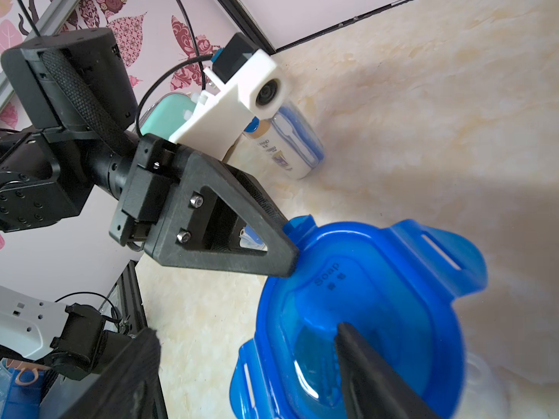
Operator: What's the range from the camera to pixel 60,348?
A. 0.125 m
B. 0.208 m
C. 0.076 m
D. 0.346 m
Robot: D
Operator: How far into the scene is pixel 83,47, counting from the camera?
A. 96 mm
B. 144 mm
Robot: B
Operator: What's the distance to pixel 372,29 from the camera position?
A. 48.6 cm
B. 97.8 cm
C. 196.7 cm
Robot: A
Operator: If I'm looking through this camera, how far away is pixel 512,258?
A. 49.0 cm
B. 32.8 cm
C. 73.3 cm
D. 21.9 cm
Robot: D
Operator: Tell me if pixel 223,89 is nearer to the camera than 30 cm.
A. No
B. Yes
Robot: B
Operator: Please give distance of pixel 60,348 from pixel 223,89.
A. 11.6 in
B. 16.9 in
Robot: B
